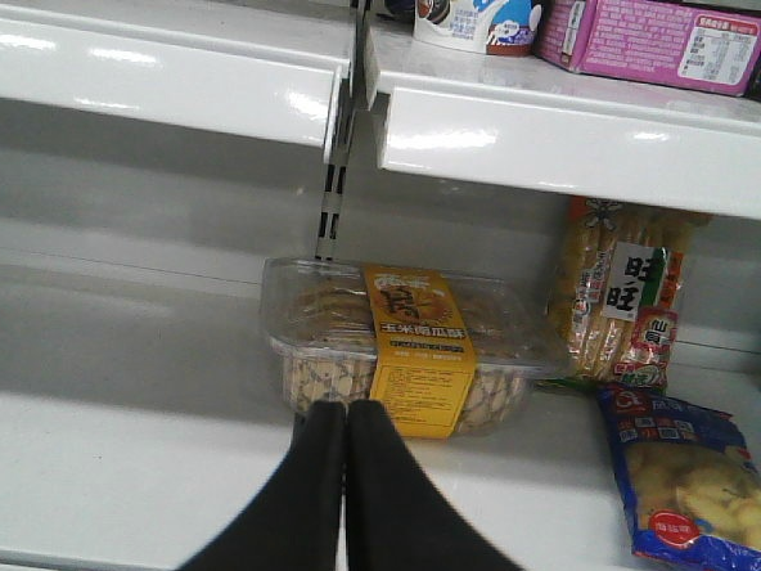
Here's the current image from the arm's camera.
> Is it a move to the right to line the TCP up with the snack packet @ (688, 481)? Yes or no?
yes
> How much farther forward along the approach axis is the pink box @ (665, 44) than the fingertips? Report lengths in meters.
0.217 meters
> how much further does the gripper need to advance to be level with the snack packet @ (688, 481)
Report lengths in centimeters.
27.3 centimeters
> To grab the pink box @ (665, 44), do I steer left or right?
right
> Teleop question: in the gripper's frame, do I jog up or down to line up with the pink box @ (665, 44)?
up
